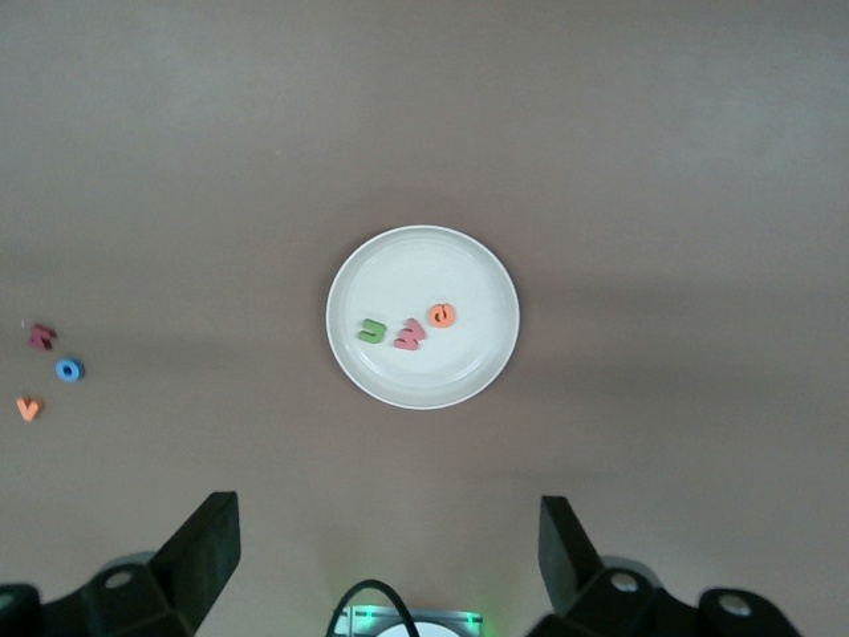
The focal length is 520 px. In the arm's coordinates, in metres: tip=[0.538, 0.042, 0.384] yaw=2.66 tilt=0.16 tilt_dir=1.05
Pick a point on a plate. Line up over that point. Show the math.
Plate: at (417, 354)
Spot straight below the gripper: (415, 275)
Gap right in the picture ~ 0.000 m
Gap up in the picture ~ -0.088 m
Picture right, in the arm's axes = (cos(yaw), sin(yaw)) = (cos(2.66), sin(2.66)) = (-0.886, 0.463)
Picture up, in the arm's axes = (-sin(yaw), cos(yaw)) = (-0.463, -0.886)
Move = gap right * picture right + gap up * picture up = 0.000 * (-0.886, 0.463) + (-0.088) * (-0.463, -0.886) = (0.041, 0.078) m
Goal = tip + move = (0.538, 0.042) + (0.041, 0.078) = (0.579, 0.120) m
Length of the move = sqrt(0.041**2 + 0.078**2) = 0.088 m
Lined up to begin with (within 0.02 m)? 0.088 >= 0.02, so no
